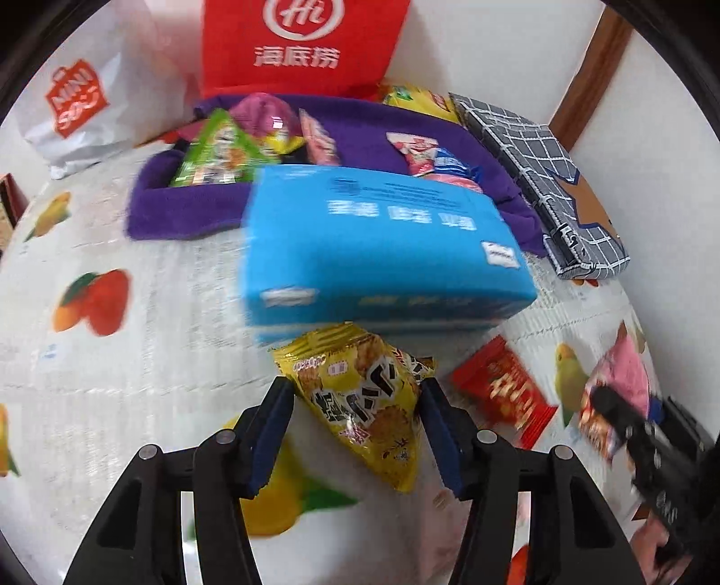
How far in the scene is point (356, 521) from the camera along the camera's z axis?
0.107 metres

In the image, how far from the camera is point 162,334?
0.435ft

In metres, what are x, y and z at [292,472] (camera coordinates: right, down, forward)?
(-0.030, 0.077, 0.115)

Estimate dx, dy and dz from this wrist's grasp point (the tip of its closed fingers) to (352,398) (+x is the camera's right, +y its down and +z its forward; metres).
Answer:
(-0.001, -0.003, -0.031)

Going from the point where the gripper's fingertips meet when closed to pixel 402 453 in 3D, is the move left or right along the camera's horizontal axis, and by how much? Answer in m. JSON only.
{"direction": "right", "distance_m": 0.020}

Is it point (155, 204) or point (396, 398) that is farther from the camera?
point (155, 204)

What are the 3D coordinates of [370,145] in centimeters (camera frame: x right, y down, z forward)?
(1.6, -18.5, 26.6)

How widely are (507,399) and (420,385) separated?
0.068 metres

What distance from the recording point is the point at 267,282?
10.0 cm

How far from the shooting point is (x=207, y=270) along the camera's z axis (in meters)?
0.158

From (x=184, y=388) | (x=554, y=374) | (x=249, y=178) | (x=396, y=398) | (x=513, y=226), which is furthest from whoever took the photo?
(x=513, y=226)

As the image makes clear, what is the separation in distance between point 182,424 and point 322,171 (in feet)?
0.495

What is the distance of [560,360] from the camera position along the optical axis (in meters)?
0.185

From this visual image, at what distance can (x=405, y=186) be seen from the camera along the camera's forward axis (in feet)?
0.458

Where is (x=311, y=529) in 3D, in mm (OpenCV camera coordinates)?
(-21, 104, 101)

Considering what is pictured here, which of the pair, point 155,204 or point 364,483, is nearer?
point 364,483

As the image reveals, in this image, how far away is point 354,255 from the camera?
4.41 inches

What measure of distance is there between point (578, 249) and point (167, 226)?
0.363m

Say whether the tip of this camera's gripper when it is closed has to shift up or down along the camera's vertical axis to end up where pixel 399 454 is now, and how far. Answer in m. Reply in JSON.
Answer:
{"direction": "down", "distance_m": 0.023}

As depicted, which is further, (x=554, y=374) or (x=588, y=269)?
(x=588, y=269)

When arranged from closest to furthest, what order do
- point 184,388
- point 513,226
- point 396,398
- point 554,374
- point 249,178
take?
point 396,398
point 184,388
point 249,178
point 554,374
point 513,226

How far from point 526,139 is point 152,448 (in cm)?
56.9

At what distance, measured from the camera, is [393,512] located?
113 millimetres

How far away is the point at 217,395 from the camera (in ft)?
0.413

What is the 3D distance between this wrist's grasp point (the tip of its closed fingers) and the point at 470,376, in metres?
0.070

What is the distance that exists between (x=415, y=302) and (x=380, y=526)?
0.371 ft

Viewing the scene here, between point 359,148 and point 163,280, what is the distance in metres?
0.230
